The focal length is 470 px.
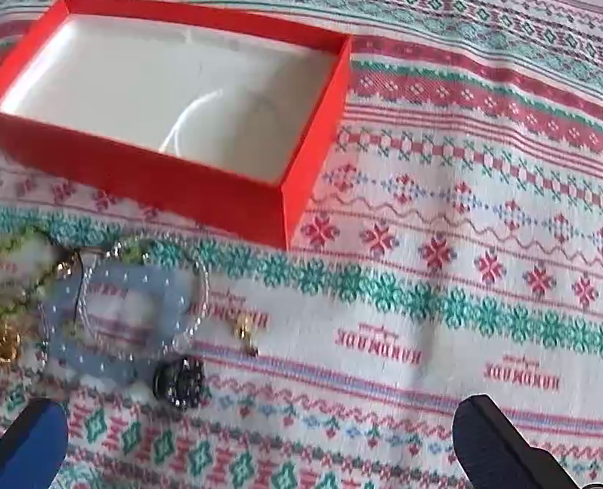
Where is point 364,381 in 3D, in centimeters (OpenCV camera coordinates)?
(2.8, 5.9, 19.5)

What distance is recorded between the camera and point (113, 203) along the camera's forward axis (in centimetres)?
23.0

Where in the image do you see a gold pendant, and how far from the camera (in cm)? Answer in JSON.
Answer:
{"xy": [0, 341], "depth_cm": 19.8}

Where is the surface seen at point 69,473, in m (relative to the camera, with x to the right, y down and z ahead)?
(-0.101, 0.101, 0.170)

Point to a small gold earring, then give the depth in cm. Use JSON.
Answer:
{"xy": [245, 330], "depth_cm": 20.2}

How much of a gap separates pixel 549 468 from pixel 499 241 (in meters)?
0.161

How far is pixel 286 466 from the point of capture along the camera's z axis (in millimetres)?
176

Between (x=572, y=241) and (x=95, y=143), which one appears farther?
(x=572, y=241)

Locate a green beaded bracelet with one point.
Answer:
[10, 265]

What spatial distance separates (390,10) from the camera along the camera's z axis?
275 millimetres

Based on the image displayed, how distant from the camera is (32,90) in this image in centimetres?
22.0

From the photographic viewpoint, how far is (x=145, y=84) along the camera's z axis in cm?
21.9

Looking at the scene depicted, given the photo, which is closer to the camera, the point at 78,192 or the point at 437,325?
the point at 437,325

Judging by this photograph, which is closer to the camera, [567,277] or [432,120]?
[567,277]

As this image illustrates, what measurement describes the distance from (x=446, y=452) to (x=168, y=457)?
120 millimetres

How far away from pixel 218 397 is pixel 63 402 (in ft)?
0.244

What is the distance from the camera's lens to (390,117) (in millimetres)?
249

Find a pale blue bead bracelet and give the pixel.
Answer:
(116, 318)

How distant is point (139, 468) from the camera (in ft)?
0.575

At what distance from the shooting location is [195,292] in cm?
20.9

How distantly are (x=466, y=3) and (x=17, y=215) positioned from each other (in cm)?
32.5
